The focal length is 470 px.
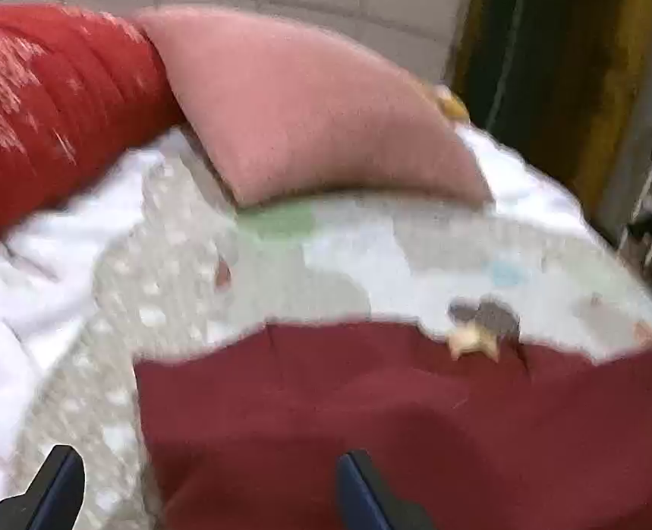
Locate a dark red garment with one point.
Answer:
(403, 426)

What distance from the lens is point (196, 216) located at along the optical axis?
0.407 meters

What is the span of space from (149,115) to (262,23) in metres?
0.191

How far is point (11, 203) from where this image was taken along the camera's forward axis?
0.306 metres

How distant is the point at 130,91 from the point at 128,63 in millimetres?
49

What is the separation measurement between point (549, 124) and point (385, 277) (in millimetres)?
2957

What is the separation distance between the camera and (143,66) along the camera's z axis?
519mm

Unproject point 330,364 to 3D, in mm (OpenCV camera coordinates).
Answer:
(3, 58, 275)

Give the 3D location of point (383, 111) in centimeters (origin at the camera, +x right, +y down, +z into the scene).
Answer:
(7.0, -16.9, 49.7)

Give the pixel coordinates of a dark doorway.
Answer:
(547, 16)

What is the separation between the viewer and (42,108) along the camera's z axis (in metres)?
0.346

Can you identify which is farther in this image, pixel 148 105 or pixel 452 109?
pixel 452 109

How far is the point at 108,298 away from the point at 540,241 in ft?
1.814

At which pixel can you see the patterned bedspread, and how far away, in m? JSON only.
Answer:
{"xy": [335, 259], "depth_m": 0.409}

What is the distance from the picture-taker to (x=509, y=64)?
112.51 inches

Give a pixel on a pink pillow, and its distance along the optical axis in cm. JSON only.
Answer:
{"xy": [304, 107], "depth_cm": 44.2}

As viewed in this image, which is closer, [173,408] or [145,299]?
[173,408]

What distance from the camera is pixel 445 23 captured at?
1883 mm

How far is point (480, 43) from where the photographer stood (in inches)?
109.00

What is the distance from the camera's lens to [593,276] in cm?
55.9

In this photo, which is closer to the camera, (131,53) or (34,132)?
(34,132)
